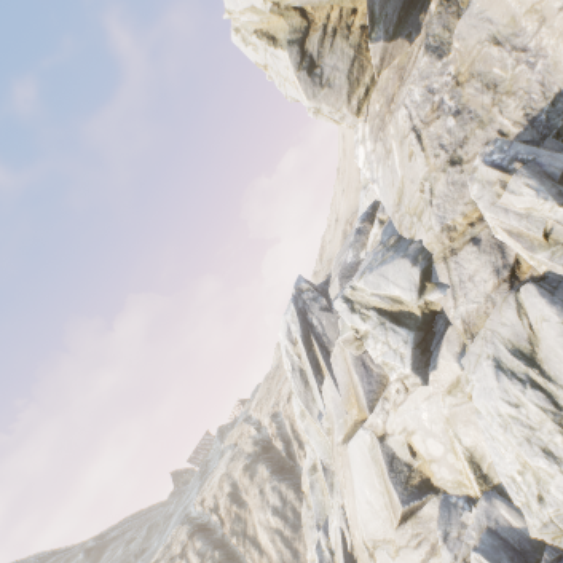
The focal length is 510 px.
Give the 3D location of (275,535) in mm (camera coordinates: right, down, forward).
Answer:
(-289, 15167, 29139)

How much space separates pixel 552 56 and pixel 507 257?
514 centimetres

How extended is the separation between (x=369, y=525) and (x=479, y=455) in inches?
270

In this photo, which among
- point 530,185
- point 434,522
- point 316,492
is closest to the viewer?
point 530,185

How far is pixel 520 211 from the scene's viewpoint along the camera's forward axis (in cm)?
1236

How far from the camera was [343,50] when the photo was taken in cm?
2120

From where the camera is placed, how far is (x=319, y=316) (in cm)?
2457

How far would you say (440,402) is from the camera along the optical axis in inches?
636

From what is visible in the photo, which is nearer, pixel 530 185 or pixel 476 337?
pixel 530 185

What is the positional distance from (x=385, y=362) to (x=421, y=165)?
6.94m

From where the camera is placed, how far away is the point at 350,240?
23634 mm

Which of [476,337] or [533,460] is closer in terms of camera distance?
[533,460]

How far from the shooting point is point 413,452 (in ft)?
56.6

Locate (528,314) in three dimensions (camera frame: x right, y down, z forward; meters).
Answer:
(6.44, 0.90, 12.64)

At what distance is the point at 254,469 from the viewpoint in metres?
36.4

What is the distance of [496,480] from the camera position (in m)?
13.9

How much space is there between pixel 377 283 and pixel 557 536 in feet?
32.9

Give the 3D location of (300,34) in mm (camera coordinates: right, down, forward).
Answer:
(915, -9667, 21381)

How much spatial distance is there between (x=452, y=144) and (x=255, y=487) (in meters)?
27.0

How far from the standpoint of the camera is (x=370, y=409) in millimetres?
19783

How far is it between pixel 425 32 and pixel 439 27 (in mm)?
912

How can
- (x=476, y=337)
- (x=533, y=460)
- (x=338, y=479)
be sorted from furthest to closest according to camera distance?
1. (x=338, y=479)
2. (x=476, y=337)
3. (x=533, y=460)

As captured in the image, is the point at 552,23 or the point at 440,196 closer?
the point at 552,23
